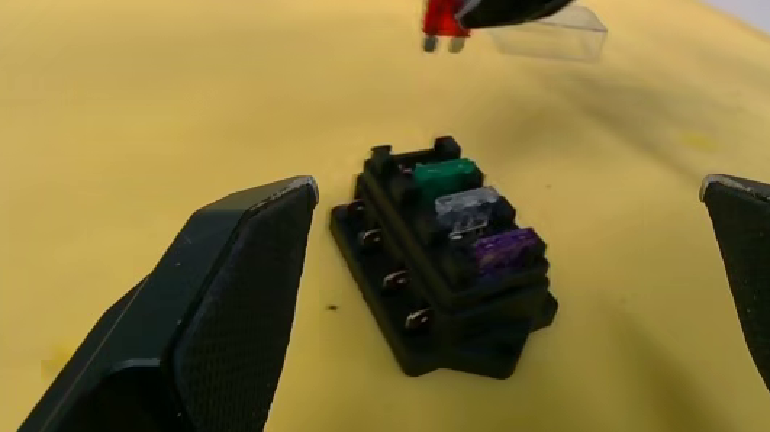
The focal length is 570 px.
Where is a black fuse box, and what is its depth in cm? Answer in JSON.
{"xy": [450, 274], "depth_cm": 14.5}
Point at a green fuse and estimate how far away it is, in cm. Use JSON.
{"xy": [440, 179], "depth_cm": 16.7}
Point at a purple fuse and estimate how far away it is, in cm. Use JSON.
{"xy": [498, 252], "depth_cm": 14.4}
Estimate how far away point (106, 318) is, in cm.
6.1
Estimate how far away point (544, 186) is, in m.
0.234
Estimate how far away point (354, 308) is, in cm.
16.7
